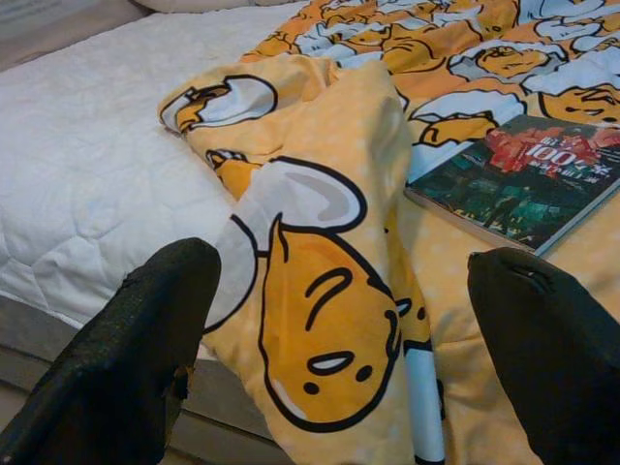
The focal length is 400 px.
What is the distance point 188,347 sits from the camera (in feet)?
0.275

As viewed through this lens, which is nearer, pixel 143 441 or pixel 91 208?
pixel 143 441

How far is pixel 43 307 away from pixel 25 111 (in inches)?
19.39

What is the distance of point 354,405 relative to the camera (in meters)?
0.247

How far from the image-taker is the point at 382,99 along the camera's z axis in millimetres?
361

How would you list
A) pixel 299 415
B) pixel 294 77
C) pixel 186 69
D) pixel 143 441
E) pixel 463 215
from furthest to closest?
pixel 186 69 → pixel 294 77 → pixel 463 215 → pixel 299 415 → pixel 143 441

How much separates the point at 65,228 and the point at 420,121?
46.5 centimetres

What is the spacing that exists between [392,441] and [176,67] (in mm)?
875

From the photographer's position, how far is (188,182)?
1.604 feet

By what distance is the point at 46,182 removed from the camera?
55.9 centimetres

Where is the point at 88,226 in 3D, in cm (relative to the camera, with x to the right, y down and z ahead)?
(-27.9, -1.0, 48.8)

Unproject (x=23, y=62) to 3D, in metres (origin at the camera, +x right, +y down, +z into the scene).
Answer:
(-0.819, -0.484, 1.112)

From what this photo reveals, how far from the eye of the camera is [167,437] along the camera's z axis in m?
0.073

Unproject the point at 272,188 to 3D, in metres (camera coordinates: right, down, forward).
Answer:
(-0.037, -0.040, 0.349)

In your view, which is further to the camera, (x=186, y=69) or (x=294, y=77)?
(x=186, y=69)

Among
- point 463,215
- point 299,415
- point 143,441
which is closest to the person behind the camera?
point 143,441

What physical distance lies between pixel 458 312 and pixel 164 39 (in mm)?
1130

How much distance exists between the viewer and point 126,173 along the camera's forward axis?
0.536 m

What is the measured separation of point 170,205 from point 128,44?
0.893 metres

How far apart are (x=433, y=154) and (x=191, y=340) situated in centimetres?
40.6

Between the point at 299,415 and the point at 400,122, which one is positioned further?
the point at 400,122

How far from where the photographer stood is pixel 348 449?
24.2 centimetres

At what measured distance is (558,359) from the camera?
6.9 centimetres
